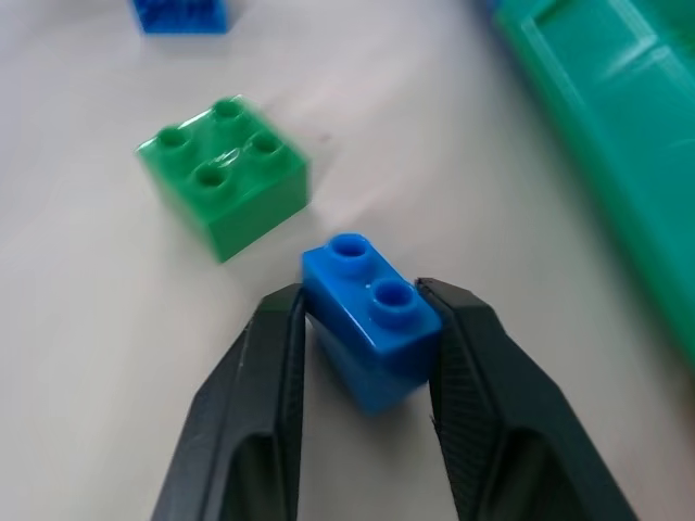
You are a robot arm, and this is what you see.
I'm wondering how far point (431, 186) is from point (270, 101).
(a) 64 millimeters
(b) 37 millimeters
a
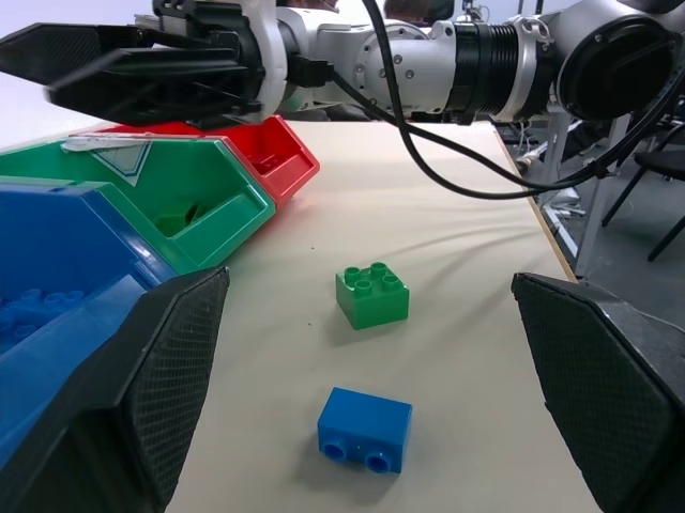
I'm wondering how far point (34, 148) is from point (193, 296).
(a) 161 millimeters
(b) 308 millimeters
b
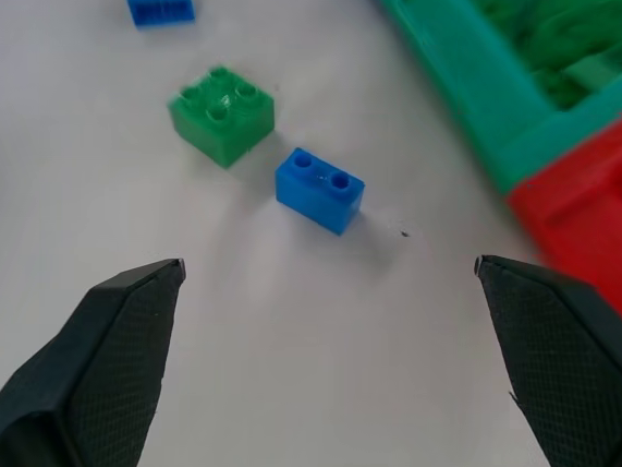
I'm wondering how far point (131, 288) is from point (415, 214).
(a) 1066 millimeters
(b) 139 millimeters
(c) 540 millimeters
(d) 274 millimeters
b
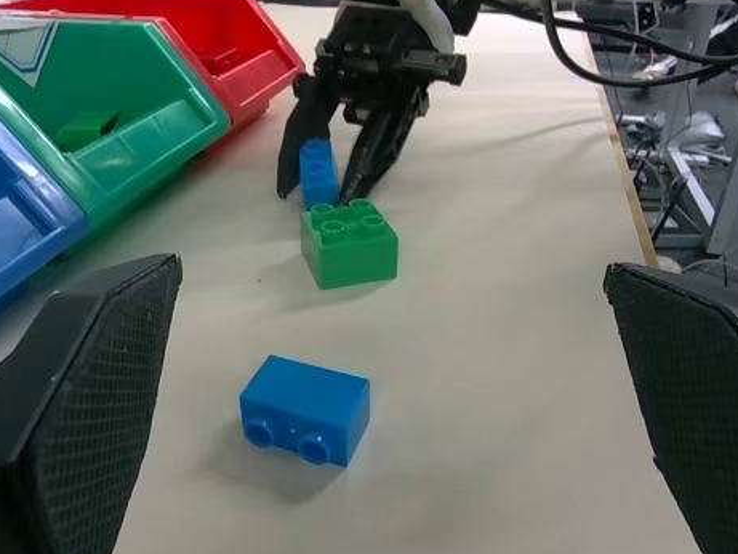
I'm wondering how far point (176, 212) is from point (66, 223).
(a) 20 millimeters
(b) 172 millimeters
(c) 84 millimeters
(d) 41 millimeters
c
